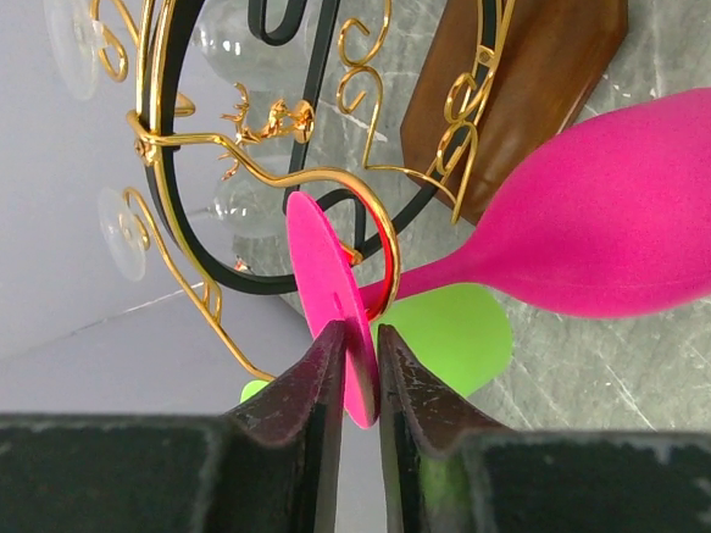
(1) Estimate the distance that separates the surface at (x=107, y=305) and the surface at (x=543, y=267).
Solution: About 59.7 centimetres, straight-line.
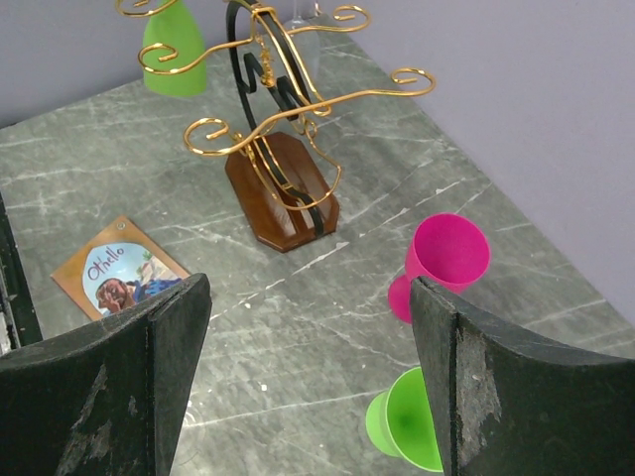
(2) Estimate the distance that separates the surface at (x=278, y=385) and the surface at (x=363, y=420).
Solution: About 11.5 centimetres, straight-line.
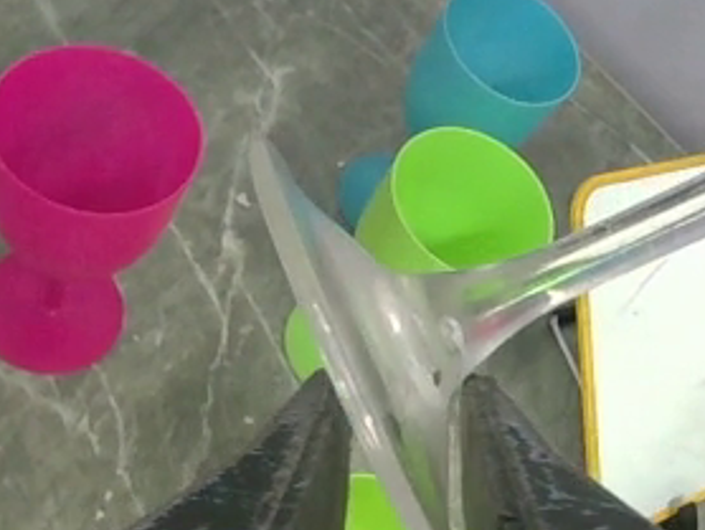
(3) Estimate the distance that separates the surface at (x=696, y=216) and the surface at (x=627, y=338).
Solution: About 42.0 centimetres, straight-line.
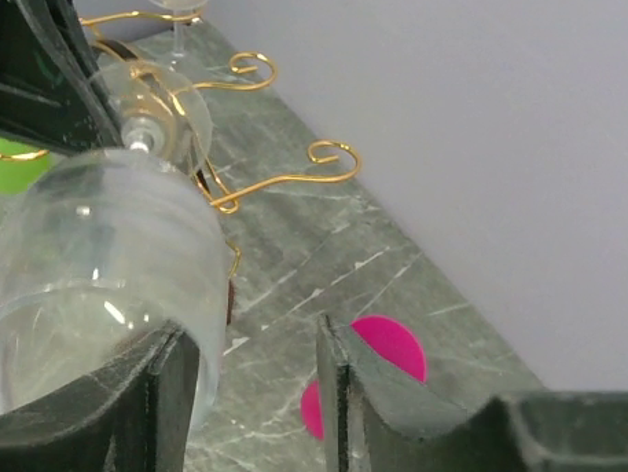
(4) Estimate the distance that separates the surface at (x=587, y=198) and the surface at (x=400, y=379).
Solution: About 50.9 centimetres, straight-line.
